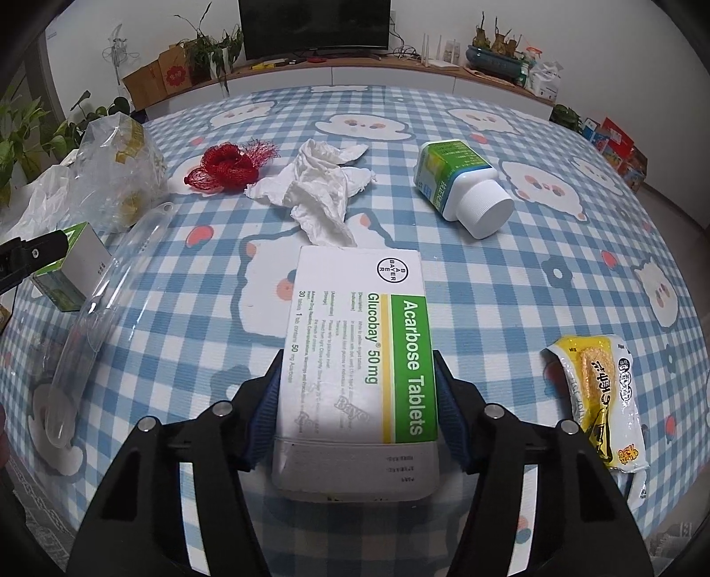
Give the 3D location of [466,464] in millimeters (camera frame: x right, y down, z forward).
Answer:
(30, 50, 63)

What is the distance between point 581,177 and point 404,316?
1.095 ft

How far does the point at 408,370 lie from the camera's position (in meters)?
0.103

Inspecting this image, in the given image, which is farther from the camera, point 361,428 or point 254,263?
point 254,263

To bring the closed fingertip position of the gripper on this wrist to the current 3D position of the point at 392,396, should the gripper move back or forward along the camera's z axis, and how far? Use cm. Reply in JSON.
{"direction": "back", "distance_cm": 3.2}

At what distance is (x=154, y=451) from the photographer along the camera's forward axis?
0.049 m

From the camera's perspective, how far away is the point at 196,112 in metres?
0.337

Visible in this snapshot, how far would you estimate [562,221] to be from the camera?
192 mm

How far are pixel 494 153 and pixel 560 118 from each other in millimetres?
1491

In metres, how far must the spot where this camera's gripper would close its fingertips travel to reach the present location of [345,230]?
0.073

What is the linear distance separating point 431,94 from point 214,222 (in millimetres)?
385

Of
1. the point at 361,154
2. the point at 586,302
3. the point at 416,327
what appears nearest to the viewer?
the point at 416,327

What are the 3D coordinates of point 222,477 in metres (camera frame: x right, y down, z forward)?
(-0.034, 0.045, 0.048)

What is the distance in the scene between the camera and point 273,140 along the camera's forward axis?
0.804 ft

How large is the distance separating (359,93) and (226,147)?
9.81 inches

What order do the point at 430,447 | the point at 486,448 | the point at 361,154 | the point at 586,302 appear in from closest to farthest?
the point at 486,448 < the point at 430,447 < the point at 586,302 < the point at 361,154

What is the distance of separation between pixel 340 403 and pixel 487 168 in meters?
0.159

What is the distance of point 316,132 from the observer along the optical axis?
0.829 feet

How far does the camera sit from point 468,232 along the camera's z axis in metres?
0.176

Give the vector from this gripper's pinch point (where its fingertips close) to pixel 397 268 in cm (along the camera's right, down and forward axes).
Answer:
(1.6, -4.7, 0.1)

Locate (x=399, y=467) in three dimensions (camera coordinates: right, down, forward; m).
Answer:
(0.013, 0.064, 0.082)

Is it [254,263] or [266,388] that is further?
[254,263]

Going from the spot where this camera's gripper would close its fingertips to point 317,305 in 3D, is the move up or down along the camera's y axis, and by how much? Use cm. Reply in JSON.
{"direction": "up", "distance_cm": 2.9}

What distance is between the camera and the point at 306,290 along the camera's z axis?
12.1 cm

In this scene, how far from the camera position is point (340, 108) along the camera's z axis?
0.294 m

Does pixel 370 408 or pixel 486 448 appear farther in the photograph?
pixel 370 408

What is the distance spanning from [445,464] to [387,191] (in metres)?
0.181
